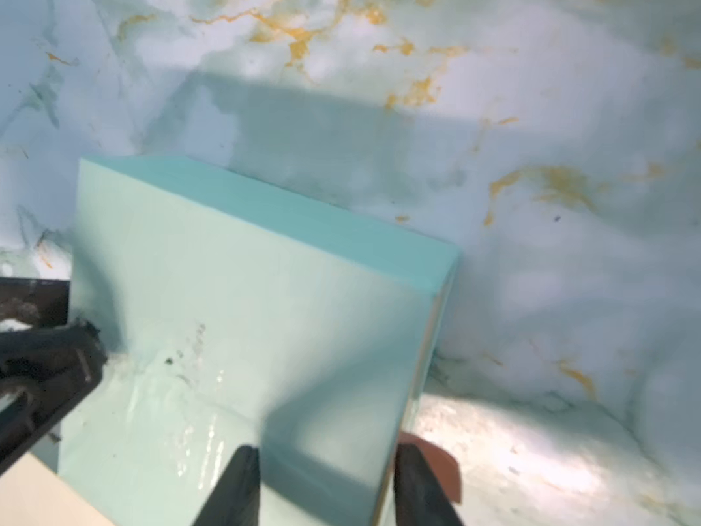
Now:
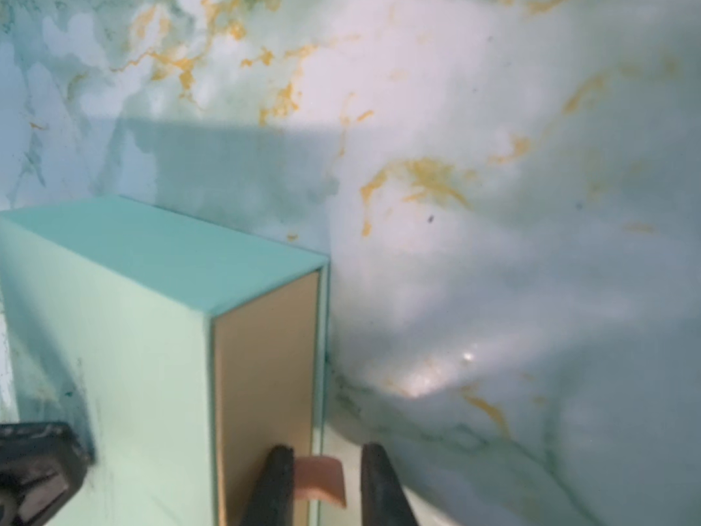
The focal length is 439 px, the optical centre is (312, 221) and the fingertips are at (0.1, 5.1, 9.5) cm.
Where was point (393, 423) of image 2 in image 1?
[482, 390]
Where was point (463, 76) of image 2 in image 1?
[613, 105]
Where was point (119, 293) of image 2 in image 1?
[295, 263]
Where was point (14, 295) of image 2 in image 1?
[79, 246]
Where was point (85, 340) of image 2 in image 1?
[212, 305]
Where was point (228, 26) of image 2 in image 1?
[365, 9]
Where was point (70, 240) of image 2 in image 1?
[205, 199]
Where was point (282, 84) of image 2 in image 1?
[420, 76]
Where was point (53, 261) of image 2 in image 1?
[176, 218]
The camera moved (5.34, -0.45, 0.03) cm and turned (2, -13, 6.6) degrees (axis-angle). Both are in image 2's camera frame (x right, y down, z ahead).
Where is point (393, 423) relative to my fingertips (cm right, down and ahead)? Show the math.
Match in image 1: (482, 390)
Lens distortion: small
Corrected for the turn = (482, 390) rotated by (-2, 13, -6.6) degrees = (637, 402)
Disparity in x = 637 - 393 = 244 px
Pixels from centre = 637 - 312 = 325 px
Depth = (focal length * move right - pixels from centre * move ahead) / disparity = (439 * 5.34 - 325 * 0.03) / 244 = (2344.26 - 9.75) / 244 = 2334.51 / 244 = 9.6 cm
Right of the camera ≈ 1.7 cm
Down from the camera ≈ 4.1 cm
From the fingertips = (right, down, depth) - fingertips = (1.7, 4.1, 9.6) - (0.1, 5.1, 9.5) = (1.6, -1.0, 0.1) cm
Between the fingers? yes
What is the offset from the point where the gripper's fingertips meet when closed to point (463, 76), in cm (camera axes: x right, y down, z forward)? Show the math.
Match in image 1: (613, 105)
Lens distortion: small
Corrected for the turn = (613, 105) rotated by (-2, 13, -6.6) degrees = (765, 52)
Disparity in x = 765 - 463 = 302 px
Pixels from centre = 765 - 312 = 453 px
Depth = (focal length * move right - pixels from centre * move ahead) / disparity = (439 * 5.34 - 453 * 0.03) / 302 = (2344.26 - 13.59) / 302 = 2330.67 / 302 = 7.7 cm
Right of the camera ≈ 2.6 cm
Down from the camera ≈ -2.4 cm
From the fingertips = (right, down, depth) - fingertips = (2.6, -2.4, 7.7) - (0.1, 5.1, 9.5) = (2.5, -7.5, -1.8) cm
Between the fingers? no
